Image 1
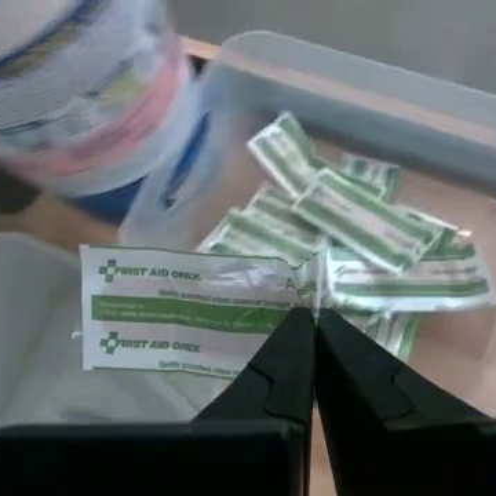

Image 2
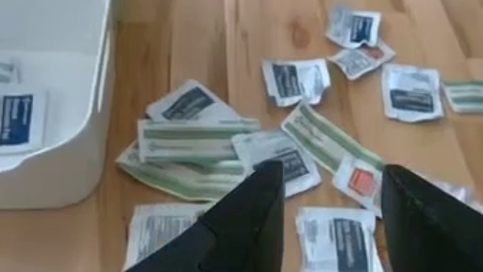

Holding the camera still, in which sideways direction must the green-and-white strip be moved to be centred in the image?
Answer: left
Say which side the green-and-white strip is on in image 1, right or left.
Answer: right
